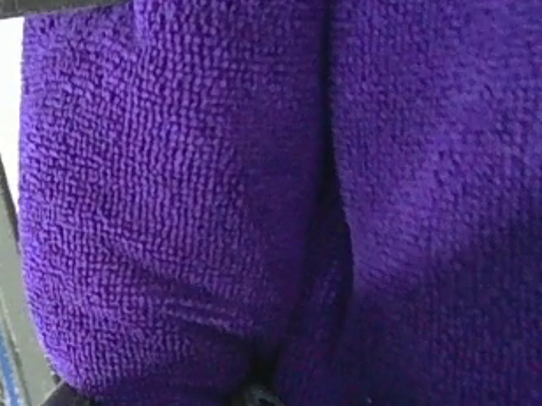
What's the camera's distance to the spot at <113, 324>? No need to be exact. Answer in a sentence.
The camera sees the spot at <113, 324> at a depth of 12 cm.

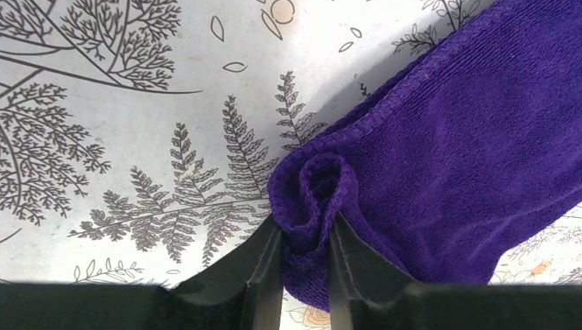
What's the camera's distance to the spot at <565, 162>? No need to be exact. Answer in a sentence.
The camera sees the spot at <565, 162> at a depth of 18 cm.

